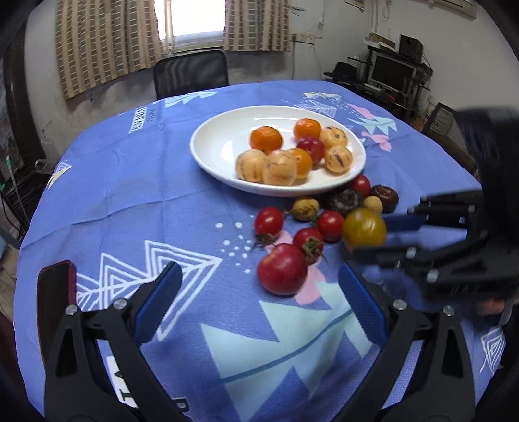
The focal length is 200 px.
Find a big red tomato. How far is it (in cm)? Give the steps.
Position in the image: (282, 271)
Edge pixels: (265, 289), (302, 252)
Size in the image = √((302 - 265)² + (289 - 252)²) = 52 px
True size ≈ 3.9 cm
Depth = focal length × true size / size in the image = 200 × 3.9 / 52 = 15.0 cm
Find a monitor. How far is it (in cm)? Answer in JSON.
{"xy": [388, 72], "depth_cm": 116.1}
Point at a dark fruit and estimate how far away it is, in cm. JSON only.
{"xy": [388, 195], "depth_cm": 21.1}
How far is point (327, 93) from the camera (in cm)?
53.7
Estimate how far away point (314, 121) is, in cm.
28.7
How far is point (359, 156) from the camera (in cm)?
25.0
